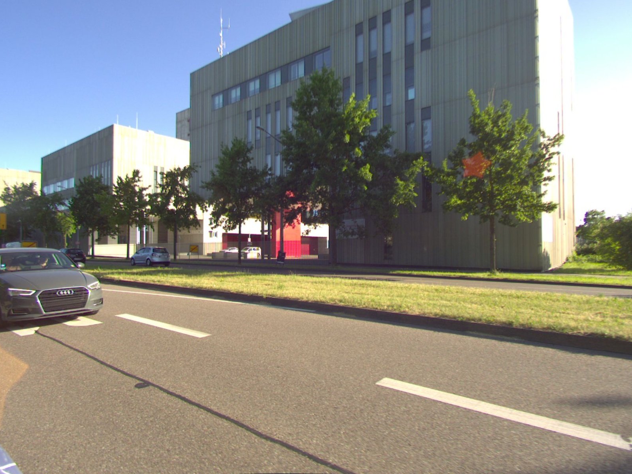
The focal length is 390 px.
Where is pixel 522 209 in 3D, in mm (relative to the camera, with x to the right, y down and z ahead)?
(10166, -1347, 20278)

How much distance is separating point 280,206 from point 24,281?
71.7 feet

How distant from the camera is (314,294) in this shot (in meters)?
9.51

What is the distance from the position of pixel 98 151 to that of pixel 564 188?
67.4 m

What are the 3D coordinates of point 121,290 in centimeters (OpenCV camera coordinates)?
(-637, 169, 1248)

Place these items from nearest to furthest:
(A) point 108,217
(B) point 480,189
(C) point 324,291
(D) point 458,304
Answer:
1. (D) point 458,304
2. (C) point 324,291
3. (B) point 480,189
4. (A) point 108,217

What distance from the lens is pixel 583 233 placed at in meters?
47.5

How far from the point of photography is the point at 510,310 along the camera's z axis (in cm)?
745

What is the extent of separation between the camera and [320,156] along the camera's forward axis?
23784 mm

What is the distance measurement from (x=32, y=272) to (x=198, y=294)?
162 inches

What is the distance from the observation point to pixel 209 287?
1115 centimetres

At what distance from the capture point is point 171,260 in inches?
1158

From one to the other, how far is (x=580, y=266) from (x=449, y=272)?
12.2m

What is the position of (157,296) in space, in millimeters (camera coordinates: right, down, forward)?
(-4534, 1655, 10952)

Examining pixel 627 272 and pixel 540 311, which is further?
pixel 627 272

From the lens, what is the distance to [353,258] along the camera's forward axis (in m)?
34.1

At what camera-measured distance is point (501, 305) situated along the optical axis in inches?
308

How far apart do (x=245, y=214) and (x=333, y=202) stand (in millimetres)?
9402

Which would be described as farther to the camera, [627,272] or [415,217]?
[415,217]

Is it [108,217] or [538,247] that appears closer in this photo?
[538,247]

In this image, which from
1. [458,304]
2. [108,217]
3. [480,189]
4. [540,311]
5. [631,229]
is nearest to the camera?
[540,311]

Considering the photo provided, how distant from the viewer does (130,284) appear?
527 inches

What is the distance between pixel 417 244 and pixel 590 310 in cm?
2320
